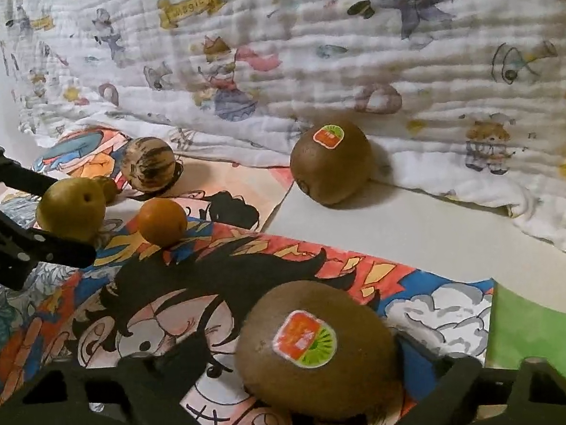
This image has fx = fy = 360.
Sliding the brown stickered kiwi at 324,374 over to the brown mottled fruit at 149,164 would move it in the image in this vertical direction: up.
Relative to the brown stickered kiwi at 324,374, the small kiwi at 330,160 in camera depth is farther.
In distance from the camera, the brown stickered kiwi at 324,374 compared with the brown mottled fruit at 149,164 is closer.
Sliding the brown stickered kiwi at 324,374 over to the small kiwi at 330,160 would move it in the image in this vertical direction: up.
